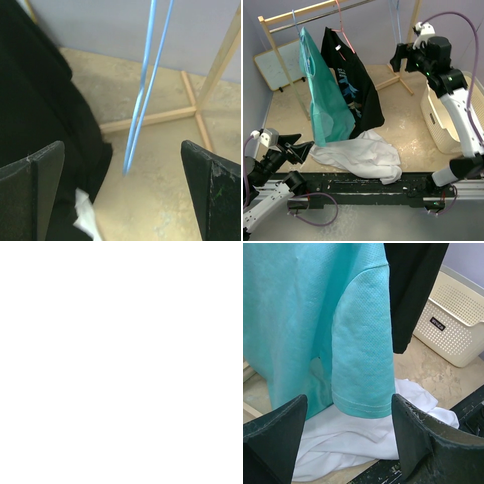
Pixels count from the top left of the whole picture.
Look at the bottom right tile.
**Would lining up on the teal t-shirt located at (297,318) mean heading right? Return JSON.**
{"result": false}

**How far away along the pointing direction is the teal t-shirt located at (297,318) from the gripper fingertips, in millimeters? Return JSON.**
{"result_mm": 79}

